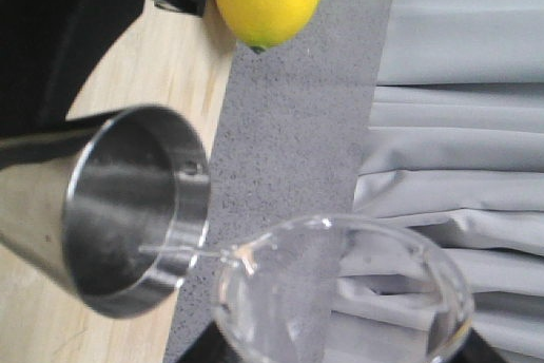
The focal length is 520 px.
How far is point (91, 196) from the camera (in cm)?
12.1
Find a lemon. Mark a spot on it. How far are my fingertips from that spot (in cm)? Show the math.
Where the fingertips would meet: at (344, 355), depth ~ 11.7 cm
Lemon: at (266, 8), depth ~ 28.2 cm
Ahead = object depth - fingertip depth = 28.2 - 11.7 = 16.5 cm
Right of the fingertips ~ -4.1 cm
Down from the fingertips ~ -14.3 cm
Total distance = sqrt(ahead**2 + right**2 + down**2) = sqrt(16.5**2 + (-4.1)**2 + (-14.3)**2) = 22.2 cm
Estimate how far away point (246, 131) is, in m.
0.40
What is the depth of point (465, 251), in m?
0.58
